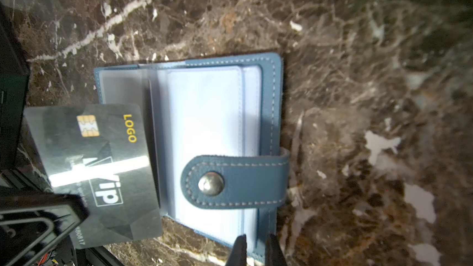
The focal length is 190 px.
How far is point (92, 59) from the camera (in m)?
0.161
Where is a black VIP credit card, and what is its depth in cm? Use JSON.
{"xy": [90, 140], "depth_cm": 10.3}
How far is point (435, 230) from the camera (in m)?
0.070
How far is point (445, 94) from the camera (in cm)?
6.3
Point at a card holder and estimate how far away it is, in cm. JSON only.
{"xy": [251, 170], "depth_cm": 7.4}
